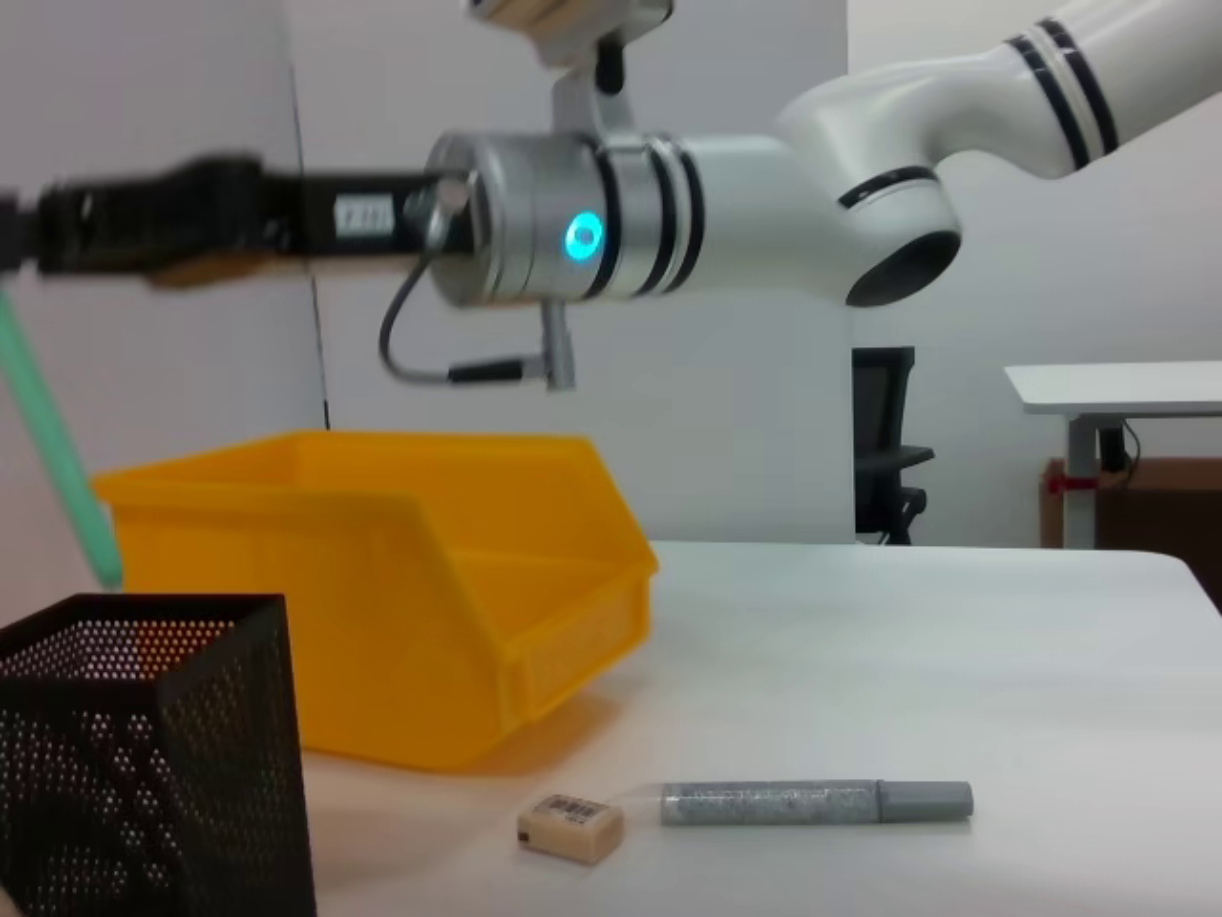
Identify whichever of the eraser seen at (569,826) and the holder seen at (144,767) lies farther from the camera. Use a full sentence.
Depth comparison of the eraser seen at (569,826) and the holder seen at (144,767): the farther is the eraser.
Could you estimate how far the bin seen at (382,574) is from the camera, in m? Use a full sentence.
The bin seen at (382,574) lies at roughly 0.454 m from the camera.
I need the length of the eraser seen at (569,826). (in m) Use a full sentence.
The overall length of the eraser seen at (569,826) works out to 0.038 m.
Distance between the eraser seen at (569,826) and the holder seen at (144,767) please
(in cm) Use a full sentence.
A straight line from the eraser seen at (569,826) to the holder seen at (144,767) would be 16.0 cm long.
